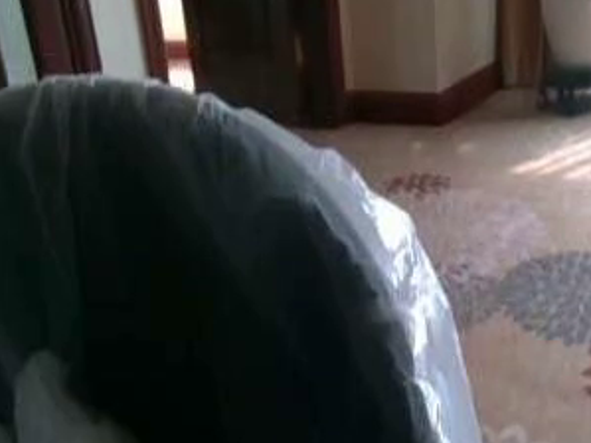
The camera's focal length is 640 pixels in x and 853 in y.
[request] What's the range from the camera to the trash bin at <167, 289>?
A. 220 millimetres
B. 361 millimetres
[reply] A. 220 millimetres
[request] Tell me how far it is between the surface at <236, 222> and the trash bin at <167, 289>.
A. 16 millimetres
B. 32 millimetres
C. 8 millimetres
[reply] B. 32 millimetres
[request] Given 500 millimetres, is the surface at <236, 222> nearer the camera than that?
A. Yes
B. No
[reply] A. Yes
[request] Find out if the surface at <319, 232> is farther than 400 millimetres from the camera
A. Yes
B. No
[reply] B. No
[request] Find the distance between the surface at <333, 269> and the camera.
A. 126 millimetres
B. 191 millimetres
C. 288 millimetres
[reply] B. 191 millimetres
[request] Can you tell if the surface at <491, 360> is closer to the camera than the surface at <497, 6>?
A. No
B. Yes
[reply] B. Yes
